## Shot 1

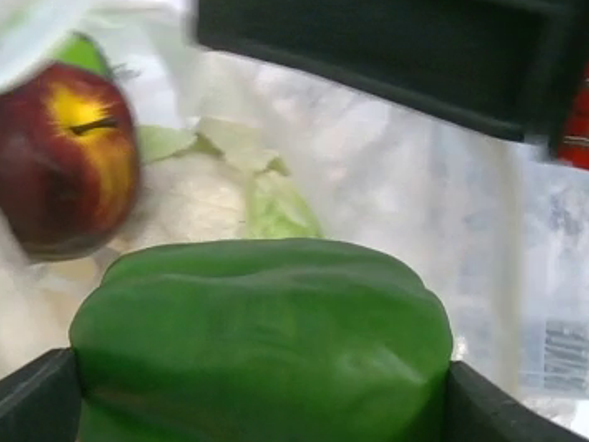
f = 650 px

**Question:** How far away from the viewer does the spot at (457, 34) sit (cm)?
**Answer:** 13.4 cm

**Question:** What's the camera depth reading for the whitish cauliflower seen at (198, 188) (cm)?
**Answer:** 39.1 cm

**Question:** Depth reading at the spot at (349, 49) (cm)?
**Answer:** 14.3 cm

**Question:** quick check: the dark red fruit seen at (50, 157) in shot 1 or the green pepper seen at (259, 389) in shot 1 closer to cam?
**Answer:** the green pepper

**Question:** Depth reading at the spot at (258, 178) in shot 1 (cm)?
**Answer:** 40.3 cm

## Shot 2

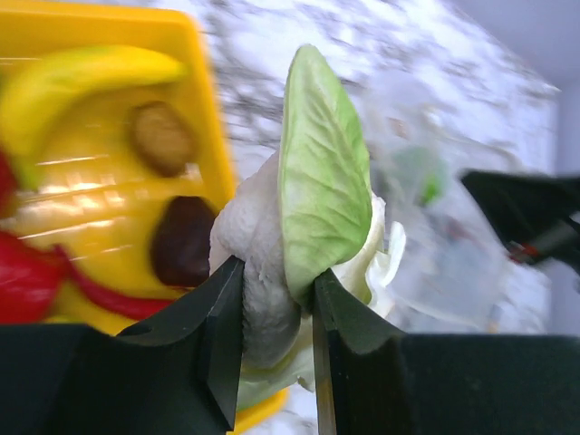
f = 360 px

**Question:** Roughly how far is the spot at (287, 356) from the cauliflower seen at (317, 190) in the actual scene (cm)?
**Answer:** 6.7 cm

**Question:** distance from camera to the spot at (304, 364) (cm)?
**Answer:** 14.5 cm

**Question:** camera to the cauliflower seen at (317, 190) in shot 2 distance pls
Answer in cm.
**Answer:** 11.7 cm

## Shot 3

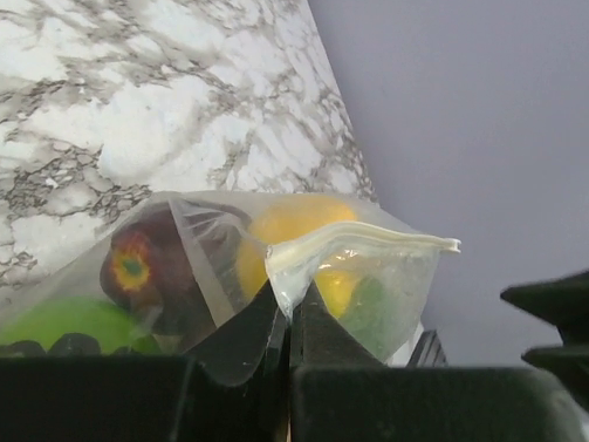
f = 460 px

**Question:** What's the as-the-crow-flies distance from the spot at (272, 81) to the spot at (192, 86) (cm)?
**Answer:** 18.5 cm

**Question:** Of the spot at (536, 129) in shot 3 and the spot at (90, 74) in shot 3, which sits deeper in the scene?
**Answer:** the spot at (536, 129) in shot 3

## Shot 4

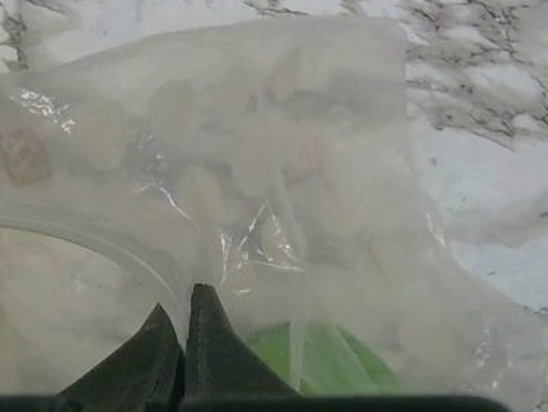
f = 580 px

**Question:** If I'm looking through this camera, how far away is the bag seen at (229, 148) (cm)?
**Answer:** 34.4 cm

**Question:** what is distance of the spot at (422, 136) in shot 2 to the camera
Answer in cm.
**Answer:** 56.4 cm

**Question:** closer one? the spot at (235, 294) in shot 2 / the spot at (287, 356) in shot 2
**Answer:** the spot at (235, 294) in shot 2

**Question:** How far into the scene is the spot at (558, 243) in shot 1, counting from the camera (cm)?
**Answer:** 45.0 cm

